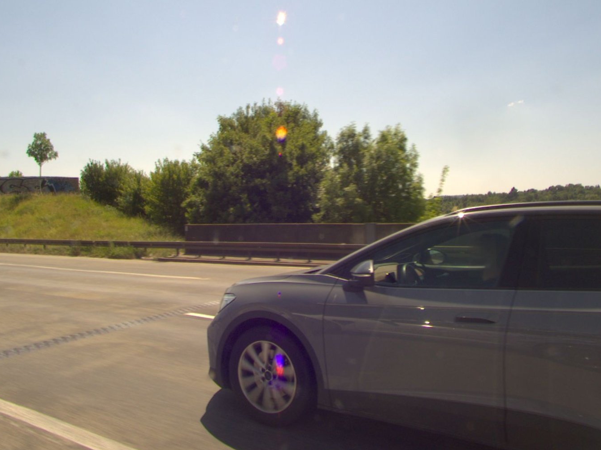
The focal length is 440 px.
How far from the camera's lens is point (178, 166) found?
29.9 metres

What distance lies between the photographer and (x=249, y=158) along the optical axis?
21899 mm

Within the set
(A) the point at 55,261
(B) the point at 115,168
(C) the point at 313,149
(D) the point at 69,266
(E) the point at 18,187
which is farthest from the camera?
(E) the point at 18,187

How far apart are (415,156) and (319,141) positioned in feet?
28.6

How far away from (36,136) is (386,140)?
36335 millimetres

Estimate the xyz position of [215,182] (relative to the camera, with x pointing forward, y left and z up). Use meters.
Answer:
(23.07, 4.50, 2.15)

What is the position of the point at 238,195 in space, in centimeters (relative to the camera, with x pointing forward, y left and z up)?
(2127, 304, 139)

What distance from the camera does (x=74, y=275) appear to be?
41.8 feet

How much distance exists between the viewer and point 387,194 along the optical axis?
19428 millimetres

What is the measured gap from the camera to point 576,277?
2.78m

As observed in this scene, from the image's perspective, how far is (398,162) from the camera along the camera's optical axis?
65.1ft

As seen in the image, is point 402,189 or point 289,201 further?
point 289,201

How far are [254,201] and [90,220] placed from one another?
1773cm

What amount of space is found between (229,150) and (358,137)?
757 cm

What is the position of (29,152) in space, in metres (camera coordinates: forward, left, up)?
(41.23, 26.27, 6.82)

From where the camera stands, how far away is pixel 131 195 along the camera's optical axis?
3888cm

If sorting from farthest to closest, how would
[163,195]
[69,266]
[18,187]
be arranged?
[18,187] → [163,195] → [69,266]

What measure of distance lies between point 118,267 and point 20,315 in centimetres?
874

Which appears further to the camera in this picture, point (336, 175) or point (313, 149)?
point (313, 149)

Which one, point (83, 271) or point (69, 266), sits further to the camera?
point (69, 266)

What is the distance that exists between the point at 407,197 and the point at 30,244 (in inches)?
836

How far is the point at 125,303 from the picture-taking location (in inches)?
326

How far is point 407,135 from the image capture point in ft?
69.8
